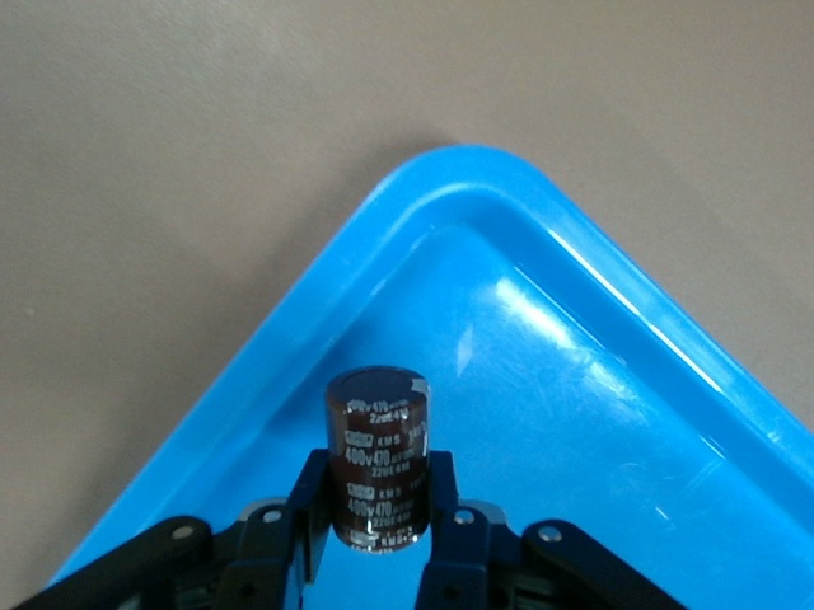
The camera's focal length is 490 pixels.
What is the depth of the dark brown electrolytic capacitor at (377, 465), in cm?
13.7
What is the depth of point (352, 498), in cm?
13.5
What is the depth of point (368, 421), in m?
0.128
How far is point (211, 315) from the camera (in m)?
0.182
